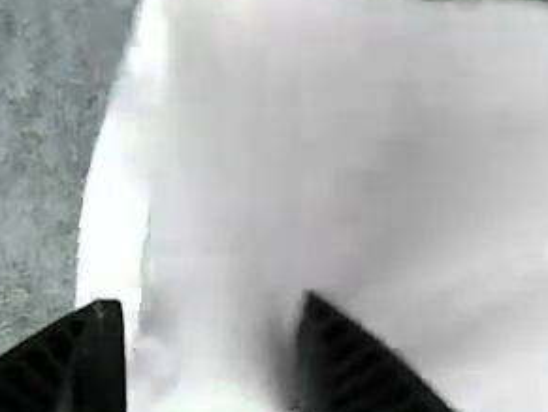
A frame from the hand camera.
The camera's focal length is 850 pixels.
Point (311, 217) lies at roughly 15.8 cm from the camera.
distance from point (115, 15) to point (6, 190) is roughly 4.6 cm
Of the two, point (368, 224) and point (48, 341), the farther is point (368, 224).
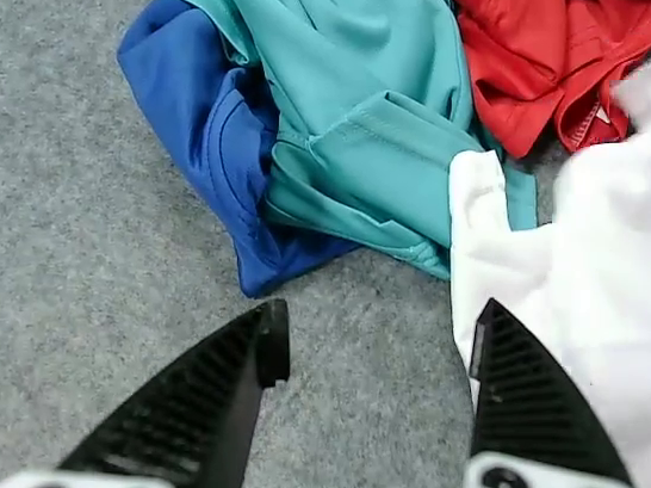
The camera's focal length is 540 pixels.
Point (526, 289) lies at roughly 24.9 cm from the camera.
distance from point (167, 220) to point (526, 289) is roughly 18.2 cm
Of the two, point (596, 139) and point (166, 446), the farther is point (596, 139).
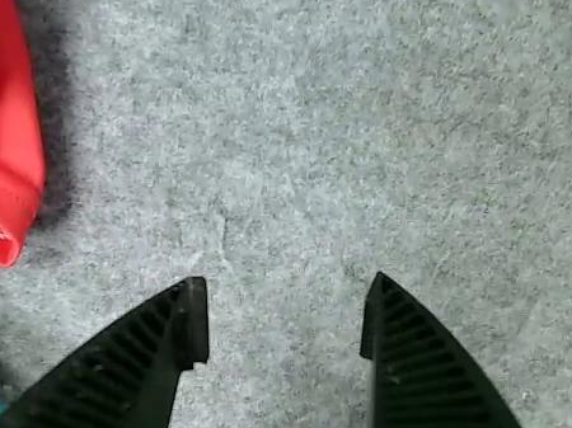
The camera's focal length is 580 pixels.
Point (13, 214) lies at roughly 17.1 cm from the camera.
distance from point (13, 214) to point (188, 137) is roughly 6.3 cm
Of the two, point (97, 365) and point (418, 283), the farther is point (418, 283).
